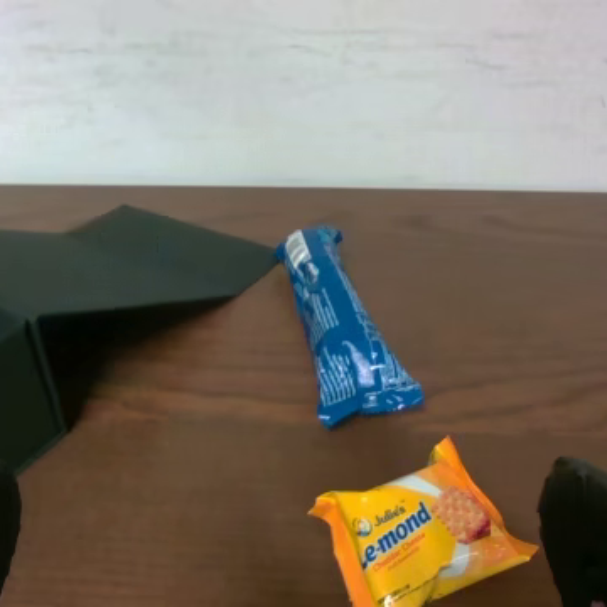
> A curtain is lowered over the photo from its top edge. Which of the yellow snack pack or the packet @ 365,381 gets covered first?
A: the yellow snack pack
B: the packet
B: the packet
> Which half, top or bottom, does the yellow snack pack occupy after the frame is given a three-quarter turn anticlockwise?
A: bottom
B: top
A: bottom
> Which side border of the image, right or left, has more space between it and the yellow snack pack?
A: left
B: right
A: left
